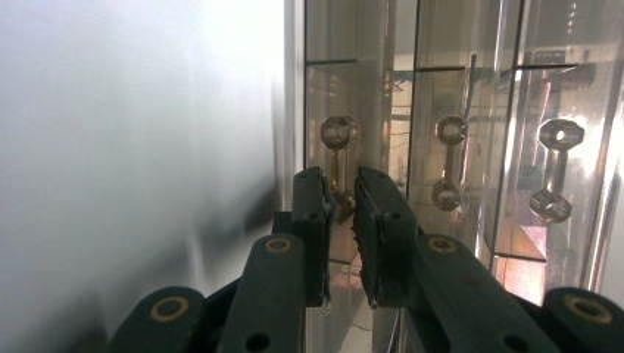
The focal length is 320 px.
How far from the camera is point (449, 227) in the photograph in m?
0.12

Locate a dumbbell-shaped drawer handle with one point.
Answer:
[339,144]

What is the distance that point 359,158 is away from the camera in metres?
0.12

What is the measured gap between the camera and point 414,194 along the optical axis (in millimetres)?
121
